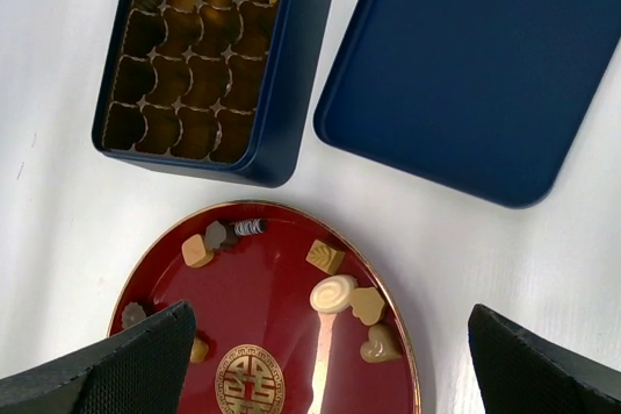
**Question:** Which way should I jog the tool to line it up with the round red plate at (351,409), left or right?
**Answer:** right

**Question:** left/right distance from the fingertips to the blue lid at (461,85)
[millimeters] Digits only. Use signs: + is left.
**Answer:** -89

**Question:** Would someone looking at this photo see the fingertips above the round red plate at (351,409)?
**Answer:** yes

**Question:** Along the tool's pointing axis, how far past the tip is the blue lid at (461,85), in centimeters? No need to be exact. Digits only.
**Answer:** 22

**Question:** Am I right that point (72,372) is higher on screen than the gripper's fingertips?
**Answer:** no

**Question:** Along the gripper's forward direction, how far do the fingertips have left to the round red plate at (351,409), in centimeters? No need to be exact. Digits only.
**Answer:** 5

